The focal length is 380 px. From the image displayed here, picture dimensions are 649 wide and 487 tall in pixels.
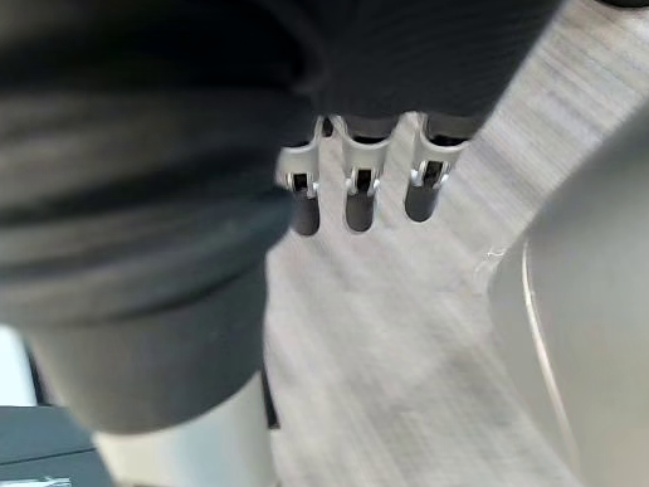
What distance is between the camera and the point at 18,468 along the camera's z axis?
0.49 metres

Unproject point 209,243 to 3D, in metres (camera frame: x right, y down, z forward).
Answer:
(-0.016, 0.000, 0.053)

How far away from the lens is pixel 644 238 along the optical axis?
135mm

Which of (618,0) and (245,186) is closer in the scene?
(245,186)

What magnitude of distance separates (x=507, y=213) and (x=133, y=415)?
0.59 meters

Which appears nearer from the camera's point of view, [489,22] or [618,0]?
[489,22]

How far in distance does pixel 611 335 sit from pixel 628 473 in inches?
2.37

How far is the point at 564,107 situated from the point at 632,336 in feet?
1.78

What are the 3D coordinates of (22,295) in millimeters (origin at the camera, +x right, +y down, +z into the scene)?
(-37, 6, 48)

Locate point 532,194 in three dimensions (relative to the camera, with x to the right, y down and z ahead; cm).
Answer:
(30.9, -7.3, 54.8)

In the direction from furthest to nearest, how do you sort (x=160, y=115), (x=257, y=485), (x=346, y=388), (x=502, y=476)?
(x=346, y=388) → (x=502, y=476) → (x=257, y=485) → (x=160, y=115)

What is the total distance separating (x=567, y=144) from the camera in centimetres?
54.3

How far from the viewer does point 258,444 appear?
7.0cm

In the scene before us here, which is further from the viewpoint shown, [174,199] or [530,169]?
[530,169]

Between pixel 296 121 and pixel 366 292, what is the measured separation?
587 mm

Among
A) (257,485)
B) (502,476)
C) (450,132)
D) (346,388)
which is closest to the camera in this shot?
(257,485)

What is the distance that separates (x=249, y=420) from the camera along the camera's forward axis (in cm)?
6.6

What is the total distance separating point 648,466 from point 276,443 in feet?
1.96

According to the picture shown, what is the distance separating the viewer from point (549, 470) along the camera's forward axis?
0.46 metres

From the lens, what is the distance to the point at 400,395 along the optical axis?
0.56m

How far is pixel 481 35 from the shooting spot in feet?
0.21

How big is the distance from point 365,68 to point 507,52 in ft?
0.09

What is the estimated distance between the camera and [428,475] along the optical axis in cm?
52.0
